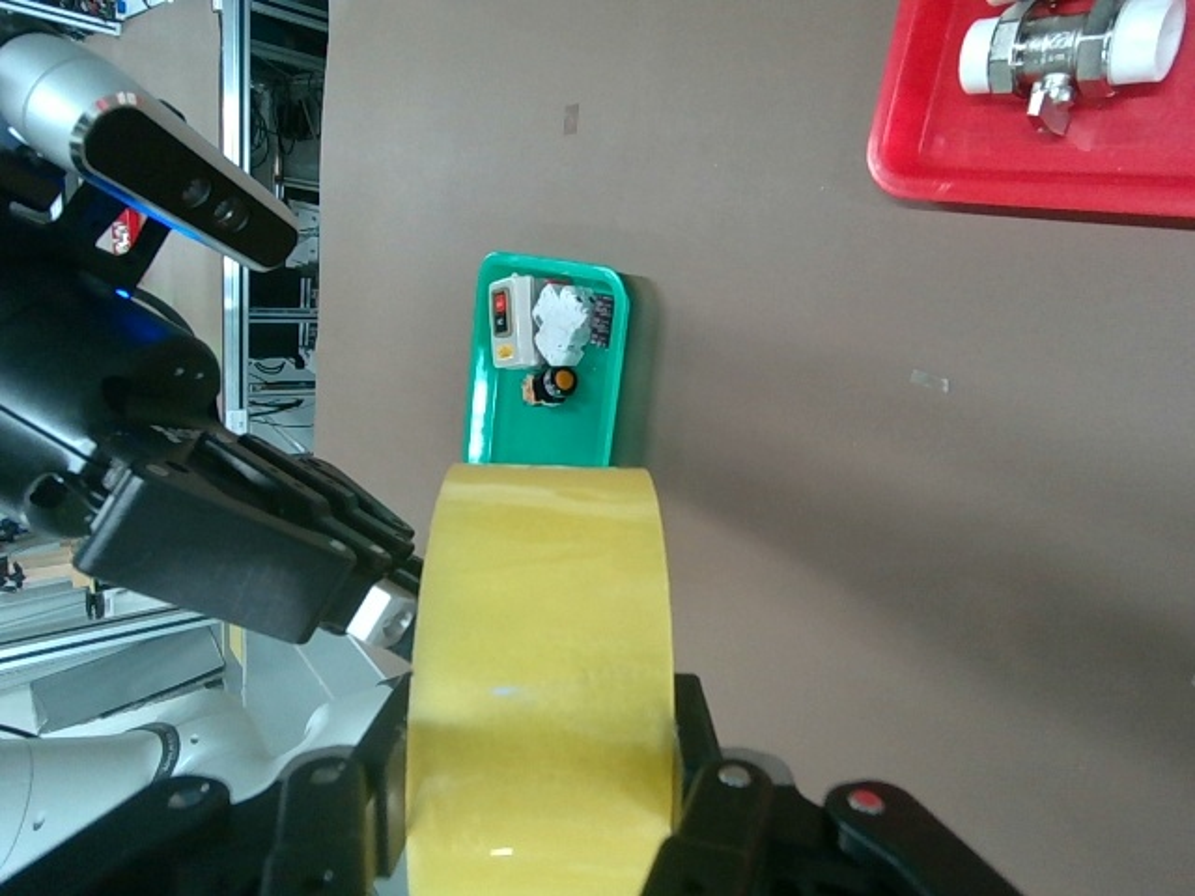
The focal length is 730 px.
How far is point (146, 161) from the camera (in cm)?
19.7
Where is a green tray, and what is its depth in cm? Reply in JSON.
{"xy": [570, 434], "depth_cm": 79.1}
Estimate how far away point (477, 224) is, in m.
0.925
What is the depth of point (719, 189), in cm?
63.6
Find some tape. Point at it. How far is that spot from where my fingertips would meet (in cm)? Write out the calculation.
Where the fingertips would meet: at (554, 713), depth: about 16.4 cm
Tape: at (542, 738), depth: about 13.0 cm
Ahead = object depth - fingertip depth = 13.0 - 16.4 = -3.4 cm
Right of the fingertips: about 0.0 cm
Down from the fingertips: about -0.8 cm
Distance = sqrt(ahead^2 + right^2 + down^2) = sqrt((-3.4)^2 + 0.0^2 + (-0.8)^2) = 3.5 cm
